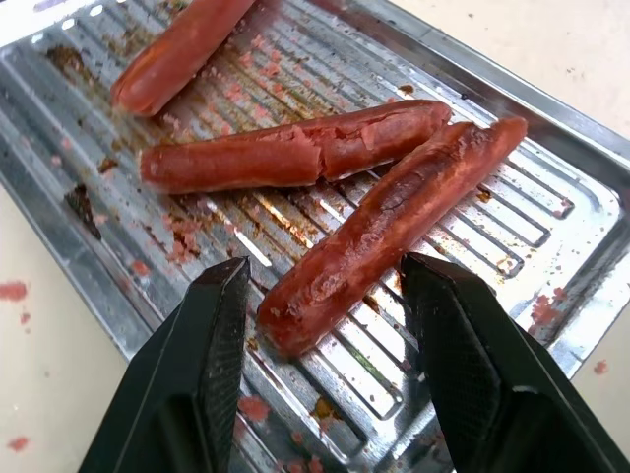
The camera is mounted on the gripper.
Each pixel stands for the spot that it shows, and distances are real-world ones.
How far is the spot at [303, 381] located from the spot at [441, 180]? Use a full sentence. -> Measured point to point, the spot at [303, 381] and the spot at [441, 180] are 6.1cm apart.
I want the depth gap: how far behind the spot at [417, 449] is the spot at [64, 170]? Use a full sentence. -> The camera's distance to the spot at [64, 170] is greater than its distance to the spot at [417, 449] by 3.6cm.
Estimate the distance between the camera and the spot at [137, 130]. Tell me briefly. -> The spot at [137, 130] appears at a camera distance of 12.9cm.
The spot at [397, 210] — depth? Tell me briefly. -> The spot at [397, 210] sits 9.7cm from the camera.
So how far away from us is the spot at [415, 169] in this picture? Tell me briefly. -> The spot at [415, 169] sits 10.1cm from the camera.
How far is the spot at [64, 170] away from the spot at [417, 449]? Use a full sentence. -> The straight-line distance between the spot at [64, 170] and the spot at [417, 449] is 12.8cm.
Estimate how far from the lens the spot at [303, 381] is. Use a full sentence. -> The estimated depth of the spot at [303, 381] from the camera is 9.4cm.
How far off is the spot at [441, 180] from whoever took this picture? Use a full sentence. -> Looking through the camera, the spot at [441, 180] is about 10.0cm away.
